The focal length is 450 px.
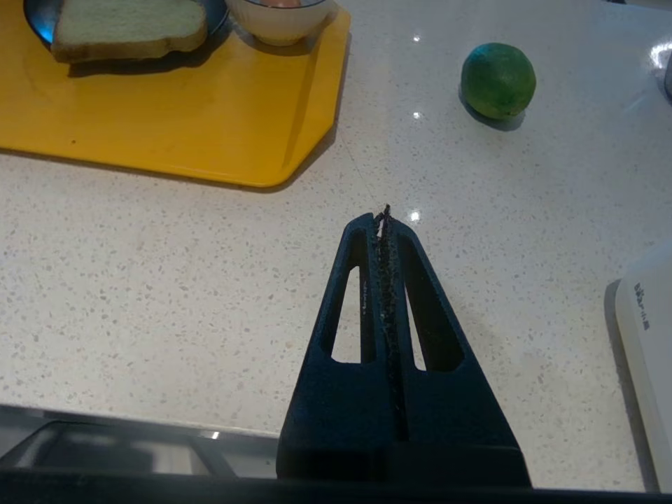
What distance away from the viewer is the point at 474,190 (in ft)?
1.32

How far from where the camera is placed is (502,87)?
1.342 feet

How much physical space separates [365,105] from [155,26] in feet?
0.69

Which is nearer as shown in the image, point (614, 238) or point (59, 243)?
point (59, 243)

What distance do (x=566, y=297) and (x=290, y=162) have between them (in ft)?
0.81

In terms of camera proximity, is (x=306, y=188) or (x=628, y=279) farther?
(x=306, y=188)

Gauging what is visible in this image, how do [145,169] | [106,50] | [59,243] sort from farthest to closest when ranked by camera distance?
[106,50] > [145,169] > [59,243]

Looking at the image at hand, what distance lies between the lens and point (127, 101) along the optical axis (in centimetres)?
41.8

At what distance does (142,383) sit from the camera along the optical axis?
0.963ft

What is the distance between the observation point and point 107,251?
0.34m

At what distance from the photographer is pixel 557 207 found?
1.319ft

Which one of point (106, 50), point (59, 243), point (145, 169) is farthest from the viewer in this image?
point (106, 50)

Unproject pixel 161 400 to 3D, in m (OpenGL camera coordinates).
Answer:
(-0.112, -0.095, -0.290)

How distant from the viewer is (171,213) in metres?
0.36

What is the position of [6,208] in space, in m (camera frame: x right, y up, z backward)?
(-0.254, 0.033, -0.347)

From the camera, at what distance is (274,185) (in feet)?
1.24

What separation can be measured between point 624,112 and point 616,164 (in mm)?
80

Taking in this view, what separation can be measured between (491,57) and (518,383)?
28.9cm

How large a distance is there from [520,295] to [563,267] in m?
0.05

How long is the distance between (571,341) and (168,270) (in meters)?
0.30

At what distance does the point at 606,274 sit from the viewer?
372 millimetres

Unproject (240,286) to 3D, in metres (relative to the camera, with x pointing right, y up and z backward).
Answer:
(-0.070, -0.025, -0.334)

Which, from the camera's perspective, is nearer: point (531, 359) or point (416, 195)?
point (531, 359)
